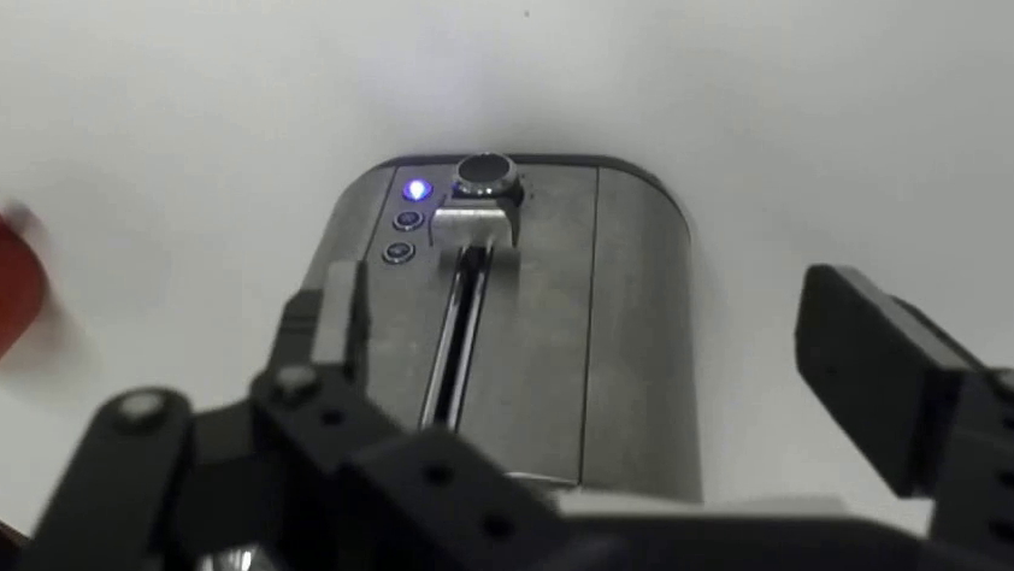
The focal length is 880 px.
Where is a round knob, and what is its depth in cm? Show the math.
Location: (488, 170)
Edges: (454, 175), (517, 175)
Size in pixels = 517 - 454 = 63 px
Real size ≈ 2.4 cm
Distance from the camera = focal length × real size / size in pixels = 880 × 2.4 / 63 = 33.5 cm
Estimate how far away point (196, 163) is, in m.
0.423
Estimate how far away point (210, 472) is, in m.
0.108
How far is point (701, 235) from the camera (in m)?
0.376
